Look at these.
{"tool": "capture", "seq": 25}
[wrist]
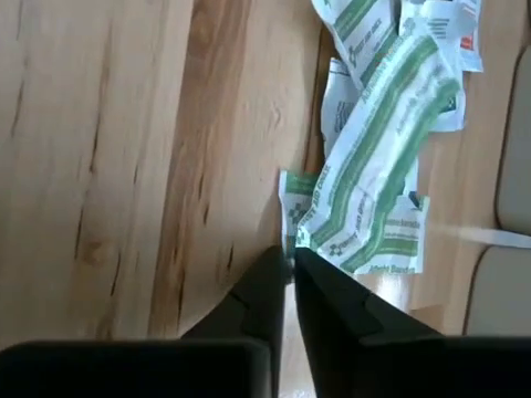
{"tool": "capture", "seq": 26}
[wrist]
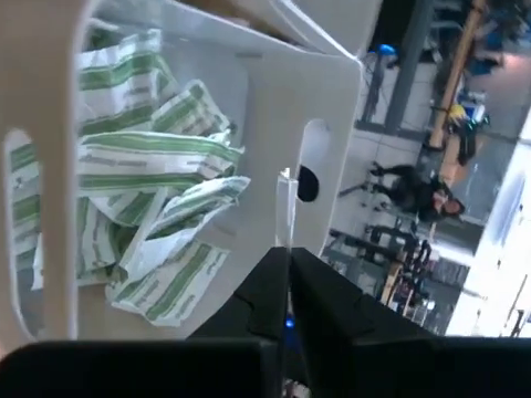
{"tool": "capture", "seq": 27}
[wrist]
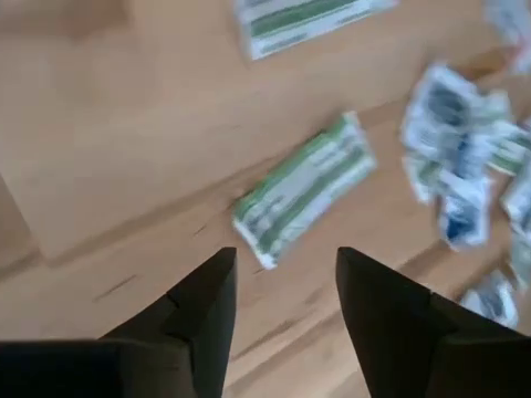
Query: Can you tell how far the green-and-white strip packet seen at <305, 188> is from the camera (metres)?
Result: 0.186
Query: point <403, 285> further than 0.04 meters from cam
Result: yep
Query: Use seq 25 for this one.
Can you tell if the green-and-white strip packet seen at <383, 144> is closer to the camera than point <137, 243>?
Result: nope
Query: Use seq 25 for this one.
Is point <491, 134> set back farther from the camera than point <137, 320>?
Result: yep
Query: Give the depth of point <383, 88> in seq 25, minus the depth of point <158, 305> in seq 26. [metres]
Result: -0.052
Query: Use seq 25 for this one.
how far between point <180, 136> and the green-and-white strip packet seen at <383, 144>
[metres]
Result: 0.069
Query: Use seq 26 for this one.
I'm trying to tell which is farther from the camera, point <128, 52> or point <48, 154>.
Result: point <128, 52>
